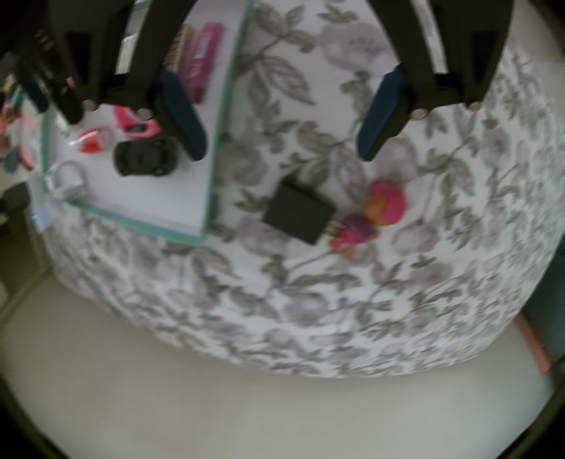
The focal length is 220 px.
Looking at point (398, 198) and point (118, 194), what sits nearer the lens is point (398, 198).
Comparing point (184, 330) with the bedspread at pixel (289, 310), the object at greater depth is point (184, 330).
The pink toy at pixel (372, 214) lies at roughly 165 mm from the camera.
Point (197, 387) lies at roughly 282 mm from the camera.
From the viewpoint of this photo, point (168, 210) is 201 mm away.
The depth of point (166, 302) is 263 mm.
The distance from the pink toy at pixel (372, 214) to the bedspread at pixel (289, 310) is 152 mm.
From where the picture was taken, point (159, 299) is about 262 mm away.
